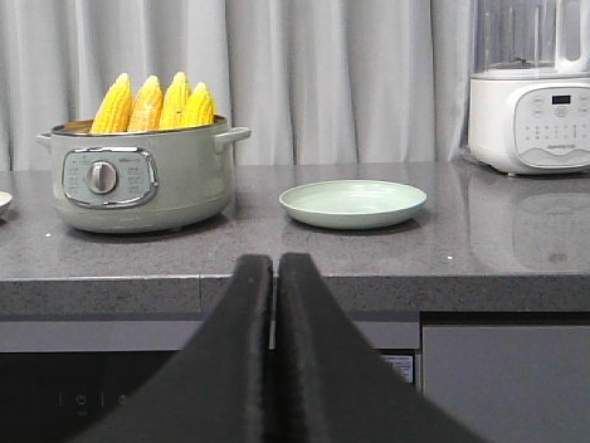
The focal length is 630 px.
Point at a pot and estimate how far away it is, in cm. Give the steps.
Location: (164, 179)
Edge pixels: (53, 178), (232, 172)
Apparent size = √((232 − 53)² + (178 − 172)²) = 179 px
True size ≈ 22.7 cm
Distance = focal length × true size ÷ apparent size = 630 × 22.7 ÷ 179 = 79.9 cm
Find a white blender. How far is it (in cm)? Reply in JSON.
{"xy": [537, 103], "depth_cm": 101.1}
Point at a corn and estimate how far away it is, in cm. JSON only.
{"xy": [113, 113], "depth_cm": 90.7}
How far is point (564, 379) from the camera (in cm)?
64.8
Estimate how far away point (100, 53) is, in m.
1.268
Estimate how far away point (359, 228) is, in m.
0.769
